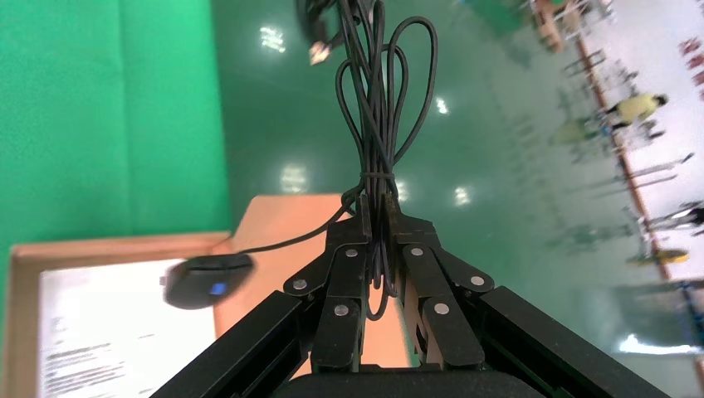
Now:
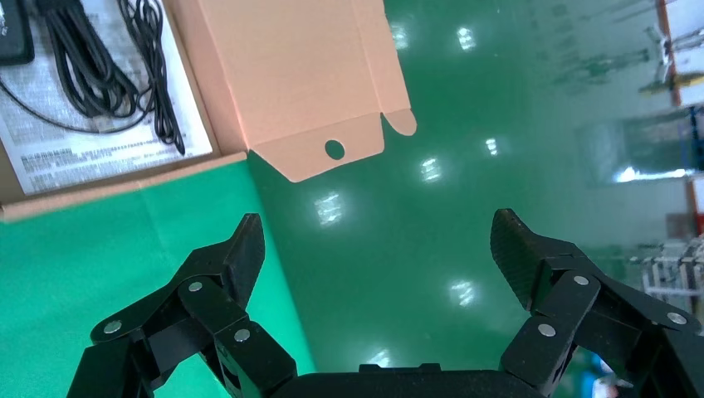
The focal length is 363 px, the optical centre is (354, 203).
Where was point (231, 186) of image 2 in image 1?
out of view
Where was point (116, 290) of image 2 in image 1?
out of view
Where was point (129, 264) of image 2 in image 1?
out of view
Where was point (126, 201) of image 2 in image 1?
out of view
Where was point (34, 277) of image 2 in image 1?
out of view
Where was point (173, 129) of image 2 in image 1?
out of view
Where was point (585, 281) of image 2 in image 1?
on the gripper
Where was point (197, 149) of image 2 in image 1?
out of view
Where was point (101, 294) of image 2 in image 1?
out of view
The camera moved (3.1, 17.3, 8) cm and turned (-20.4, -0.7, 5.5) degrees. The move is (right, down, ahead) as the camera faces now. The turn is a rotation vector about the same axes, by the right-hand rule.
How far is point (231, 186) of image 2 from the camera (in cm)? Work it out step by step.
Match in image 1: out of view, so can't triangulate
Depth by eye ≈ 39.5 cm
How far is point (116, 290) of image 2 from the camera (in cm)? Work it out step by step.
Match in image 1: out of view, so can't triangulate
Depth by eye ≈ 31.4 cm
